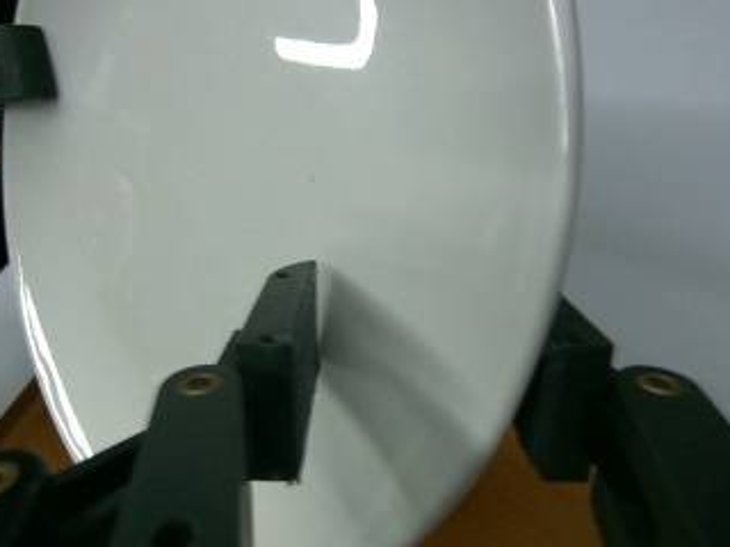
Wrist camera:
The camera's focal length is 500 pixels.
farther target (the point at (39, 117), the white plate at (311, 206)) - The point at (39, 117)
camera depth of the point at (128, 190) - 17 cm
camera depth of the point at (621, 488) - 6 cm
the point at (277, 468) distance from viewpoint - 7 cm
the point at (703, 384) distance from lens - 16 cm
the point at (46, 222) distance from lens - 19 cm
